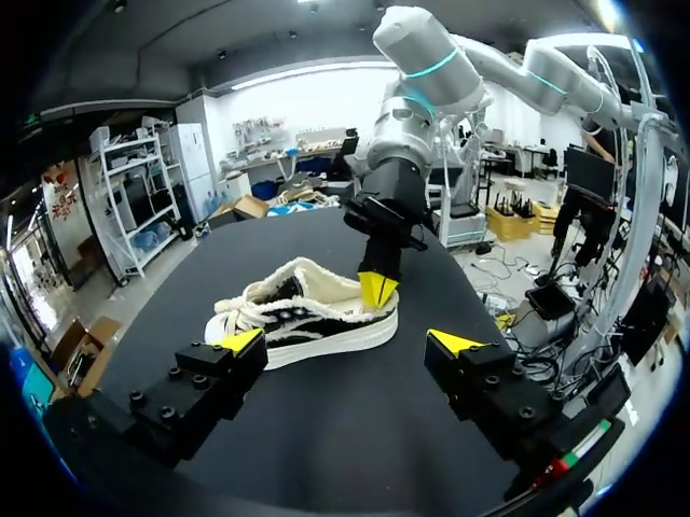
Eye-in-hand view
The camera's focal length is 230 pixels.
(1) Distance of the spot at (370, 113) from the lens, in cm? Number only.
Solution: 393.2
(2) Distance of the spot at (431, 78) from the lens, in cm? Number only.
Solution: 19.8
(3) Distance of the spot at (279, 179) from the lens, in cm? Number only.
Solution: 438.6
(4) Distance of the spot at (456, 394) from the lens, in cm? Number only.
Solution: 6.8
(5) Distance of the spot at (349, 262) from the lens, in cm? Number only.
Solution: 44.5
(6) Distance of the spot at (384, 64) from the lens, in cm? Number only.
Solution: 335.6
